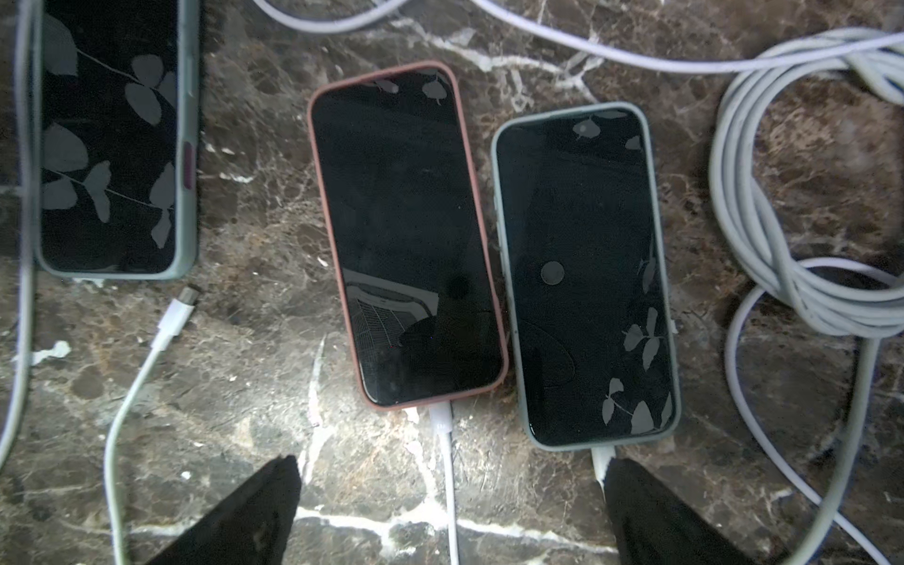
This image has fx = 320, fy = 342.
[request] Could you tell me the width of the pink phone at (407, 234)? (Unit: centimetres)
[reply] 7.4 cm
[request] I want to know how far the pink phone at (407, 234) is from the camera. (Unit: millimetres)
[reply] 152 mm
